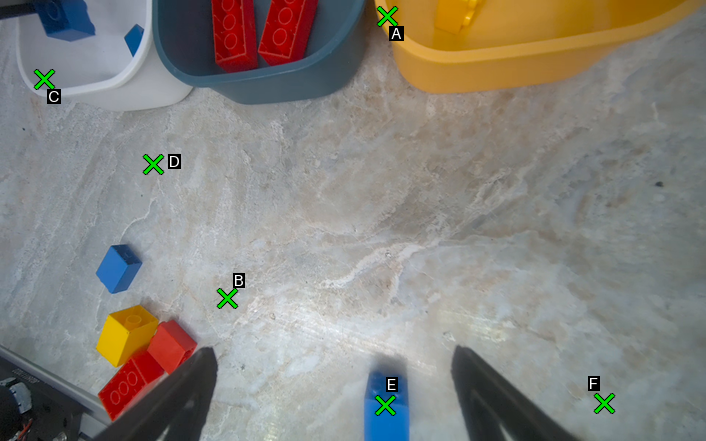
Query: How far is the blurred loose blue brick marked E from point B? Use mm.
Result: distance from the blurred loose blue brick marked E to point B is roughly 166 mm
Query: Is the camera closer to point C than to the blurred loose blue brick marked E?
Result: no
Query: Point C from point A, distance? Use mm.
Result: A string stretched from point C to point A would measure 323 mm.
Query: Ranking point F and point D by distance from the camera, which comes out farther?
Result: Of the pair point F and point D, the one farther out is point D.
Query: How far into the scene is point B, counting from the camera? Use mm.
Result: The range from the camera to point B is 246 mm.
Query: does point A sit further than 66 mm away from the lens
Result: yes
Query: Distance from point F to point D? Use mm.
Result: A straight line from point D to point F would be 432 mm long.
